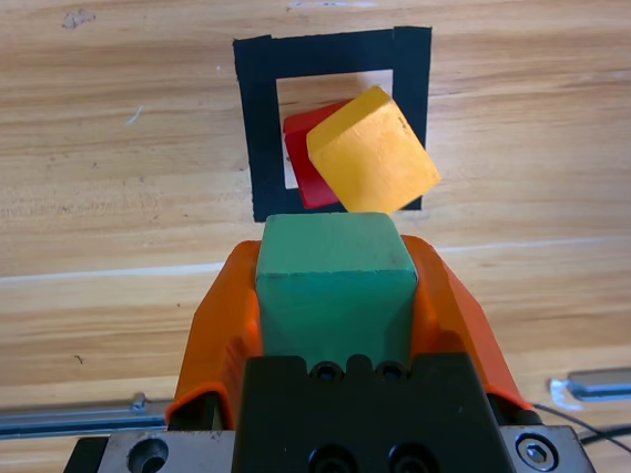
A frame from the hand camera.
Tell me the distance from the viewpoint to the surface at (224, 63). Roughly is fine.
226mm
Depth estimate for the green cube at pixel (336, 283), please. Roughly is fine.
111mm
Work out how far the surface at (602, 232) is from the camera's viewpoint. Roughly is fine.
281mm
